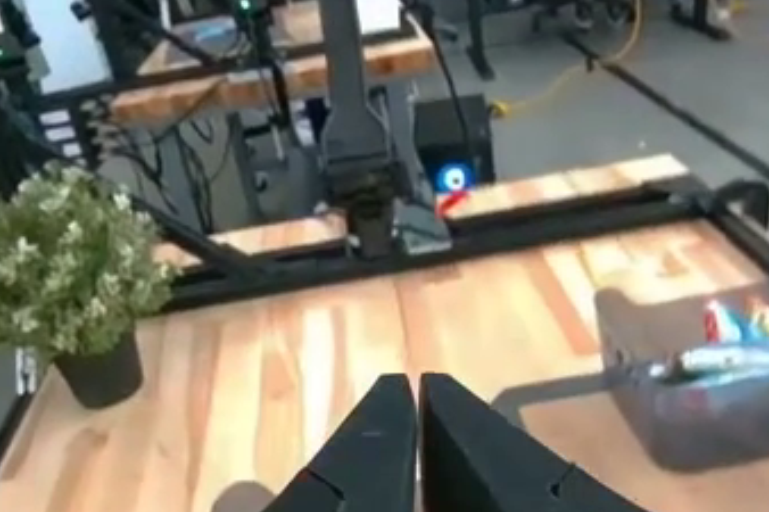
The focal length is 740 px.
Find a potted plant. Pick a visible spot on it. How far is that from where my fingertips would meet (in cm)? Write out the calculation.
Where the fingertips would meet: pixel (427, 410), depth: about 10.9 cm
Potted plant: pixel (67, 278), depth: about 58.2 cm
Forward = object depth - fingertip depth = 58.2 - 10.9 = 47.3 cm
Right of the fingertips: about -23.7 cm
Down from the fingertips: about -2.3 cm
Total distance = sqrt(forward^2 + right^2 + down^2) = sqrt(47.3^2 + (-23.7)^2 + (-2.3)^2) = 53.0 cm
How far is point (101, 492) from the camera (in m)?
0.60
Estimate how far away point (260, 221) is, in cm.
293.8
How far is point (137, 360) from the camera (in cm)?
71.4
